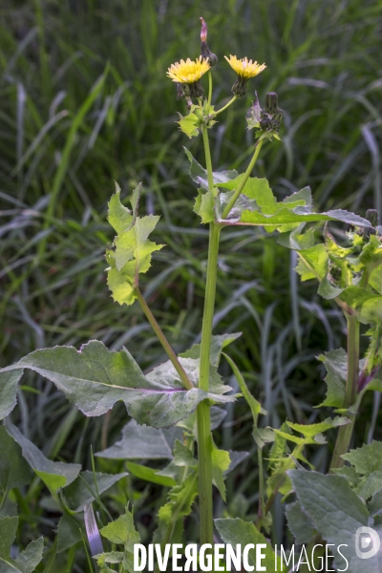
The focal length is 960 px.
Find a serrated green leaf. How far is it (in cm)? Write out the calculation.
Pixel: (300, 217)
Endpoints: (241, 217), (369, 222)
Apparent size = √((369 − 241)² + (222 − 217)²) = 128 px
Real size ≈ 6.3 cm
Distance from the camera = focal length × real size ÷ apparent size = 960 × 6.3 ÷ 128 = 47.2 cm
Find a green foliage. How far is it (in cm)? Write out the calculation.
Pixel: (129, 247)
Endpoints: (125, 303), (139, 184)
Apparent size = √((139 − 125)² + (303 − 184)²) = 120 px
Real size ≈ 6.2 cm
Distance from the camera = focal length × real size ÷ apparent size = 960 × 6.2 ÷ 120 = 49.6 cm
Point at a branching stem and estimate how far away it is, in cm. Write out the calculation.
Pixel: (205, 376)
Endpoints: (205, 127), (205, 542)
Apparent size = 542 − 127 = 415 px
Real size ≈ 21.7 cm
Distance from the camera = focal length × real size ÷ apparent size = 960 × 21.7 ÷ 415 = 50.2 cm
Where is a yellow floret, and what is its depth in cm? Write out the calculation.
Pixel: (188, 70)
Endpoints: (167, 74), (209, 65)
Apparent size = √((209 − 167)² + (74 − 65)²) = 43 px
Real size ≈ 2.2 cm
Distance from the camera = focal length × real size ÷ apparent size = 960 × 2.2 ÷ 43 = 49.1 cm
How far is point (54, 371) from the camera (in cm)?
48.7
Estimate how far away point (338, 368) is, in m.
0.554
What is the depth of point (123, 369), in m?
0.495
